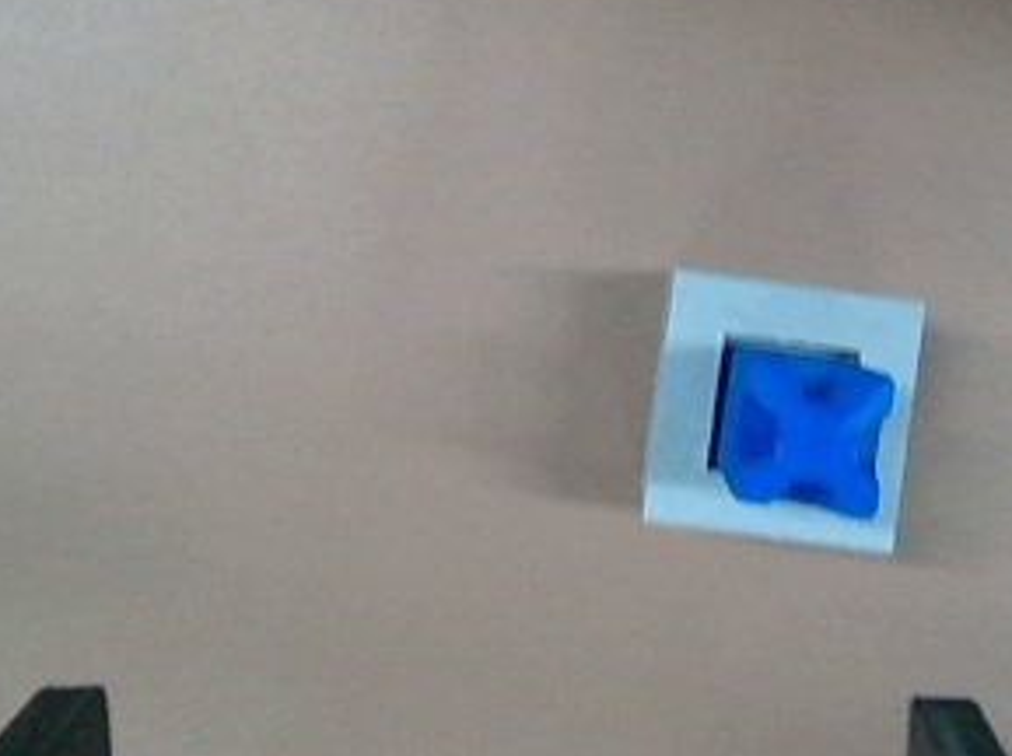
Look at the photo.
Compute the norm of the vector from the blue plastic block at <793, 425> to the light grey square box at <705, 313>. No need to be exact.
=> 0.05m.
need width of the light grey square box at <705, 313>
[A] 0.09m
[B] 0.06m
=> [A]
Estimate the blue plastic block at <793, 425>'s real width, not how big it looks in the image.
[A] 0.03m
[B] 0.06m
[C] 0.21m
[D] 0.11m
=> [B]
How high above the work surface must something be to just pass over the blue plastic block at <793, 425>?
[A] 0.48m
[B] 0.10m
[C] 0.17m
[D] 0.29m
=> [B]
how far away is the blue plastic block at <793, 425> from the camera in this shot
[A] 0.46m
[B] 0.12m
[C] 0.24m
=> [A]
